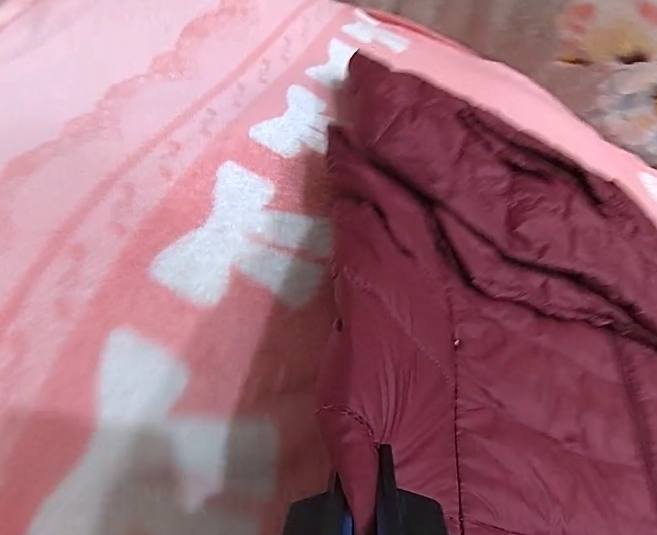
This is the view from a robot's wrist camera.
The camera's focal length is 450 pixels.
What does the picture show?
A gripper at the bottom edge is at a maroon quilted garment lying on pink fabric with a white bow pattern.
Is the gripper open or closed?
Mostly closed, pinching fabric
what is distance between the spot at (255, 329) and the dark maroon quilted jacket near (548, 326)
around 0.164 meters
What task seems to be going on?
Folding or moving a garment
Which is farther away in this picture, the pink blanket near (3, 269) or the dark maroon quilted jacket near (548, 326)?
the dark maroon quilted jacket
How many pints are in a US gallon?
Eight pints
